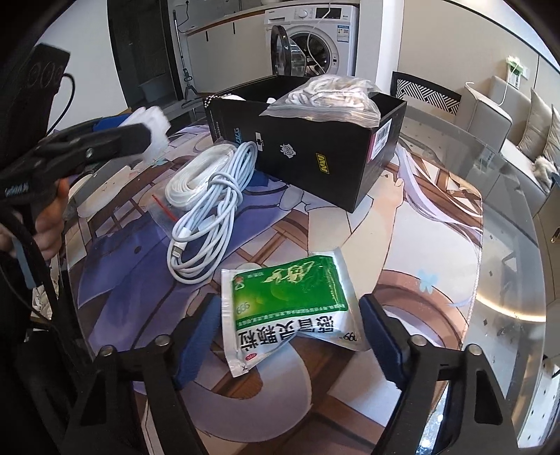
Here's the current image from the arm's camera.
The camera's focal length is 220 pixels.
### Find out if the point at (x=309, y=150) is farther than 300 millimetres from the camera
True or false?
false

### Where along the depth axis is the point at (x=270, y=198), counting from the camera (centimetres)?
17.9 centimetres

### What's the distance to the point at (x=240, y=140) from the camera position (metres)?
0.186 metres

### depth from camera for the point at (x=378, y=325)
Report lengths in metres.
0.084 metres

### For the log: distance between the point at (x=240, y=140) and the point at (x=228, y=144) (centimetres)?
1.2 centimetres

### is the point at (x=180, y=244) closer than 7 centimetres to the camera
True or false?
false

